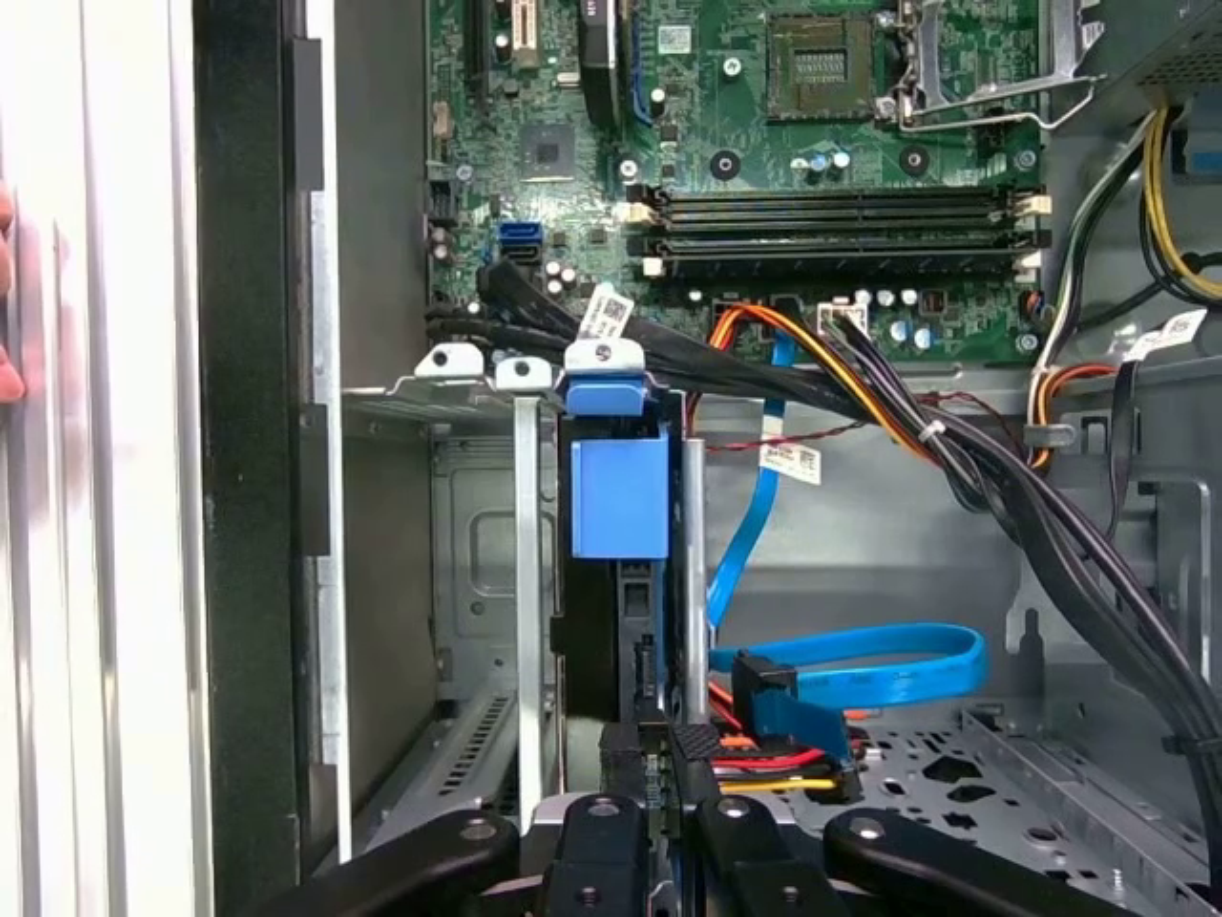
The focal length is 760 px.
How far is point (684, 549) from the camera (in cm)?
17.7
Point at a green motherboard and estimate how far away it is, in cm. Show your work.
Pixel: (749, 96)
Edges: (432, 182), (1041, 182)
Apparent size = 1041 - 432 = 609 px
Real size ≈ 24.3 cm
Depth = focal length * real size / apparent size = 760 * 24.3 / 609 = 30.3 cm
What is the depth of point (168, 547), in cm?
33.5
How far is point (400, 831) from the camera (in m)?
0.19
